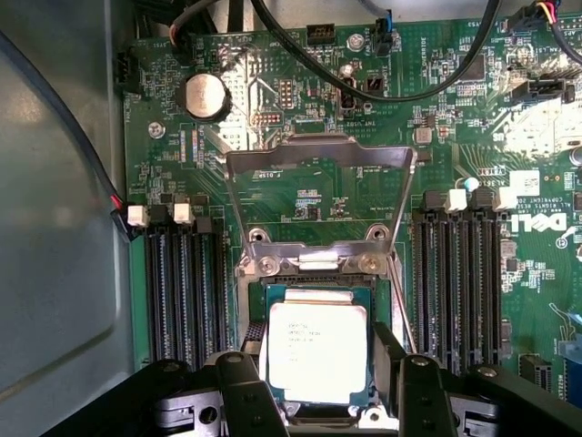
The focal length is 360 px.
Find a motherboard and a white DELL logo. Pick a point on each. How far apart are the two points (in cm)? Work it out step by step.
Motherboard: at (502, 129), depth ≈ 16.1 cm
White DELL logo: at (540, 222), depth ≈ 16.1 cm
Gap across the image ≈ 4.6 cm
Depth gap = 16.1 − 16.1 = 0.0 cm
Straight-line distance = √(gap across the image² + depth gap²) = √(4.6² + 0.0²) = 4.6 cm
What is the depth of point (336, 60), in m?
0.165
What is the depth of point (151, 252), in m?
0.168
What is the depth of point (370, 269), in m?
0.160
